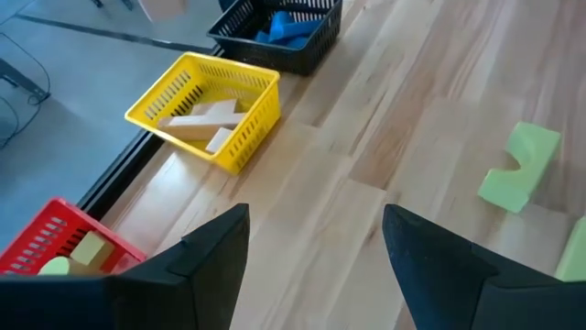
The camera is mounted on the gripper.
Query: Suppose a depth sensor's output is colored so far things are bright and near things are dark. Which of the plain tan block near (x=94, y=248) or the light green block near (x=570, y=271) shows up brighter? Return JSON.
Result: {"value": "the plain tan block"}
Query: If the plain tan block near (x=94, y=248) stays put and the light green block near (x=570, y=271) is nudged so they separate, which way is the light green block near (x=570, y=271) nudged, left or right, as the camera sees it? Return JSON.
Result: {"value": "right"}
Query: From the point of view of a person staring straight into this camera, is the plain tan block near (x=94, y=248) toward their right or left? Return JSON.
Result: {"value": "right"}
Query: If a flash went off at the camera, which object would its light reach first, the plain tan block near (x=94, y=248) or the light green block near (x=570, y=271)? Return JSON.
Result: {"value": "the light green block"}
